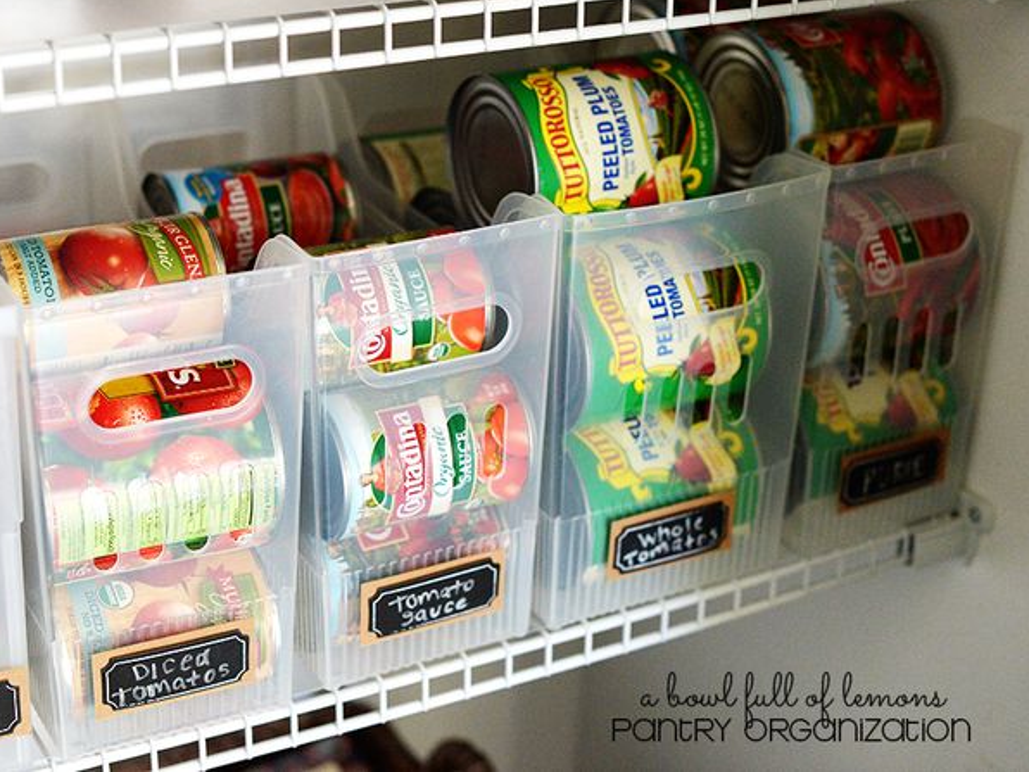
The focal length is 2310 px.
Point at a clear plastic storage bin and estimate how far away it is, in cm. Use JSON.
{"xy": [156, 463], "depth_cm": 116.2}
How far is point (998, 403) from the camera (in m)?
1.399
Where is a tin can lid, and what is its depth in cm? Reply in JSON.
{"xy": [743, 102], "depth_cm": 142.3}
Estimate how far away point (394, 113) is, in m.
1.519
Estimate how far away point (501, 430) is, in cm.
124.6
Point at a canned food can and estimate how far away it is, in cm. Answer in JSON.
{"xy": [584, 135], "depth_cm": 127.4}
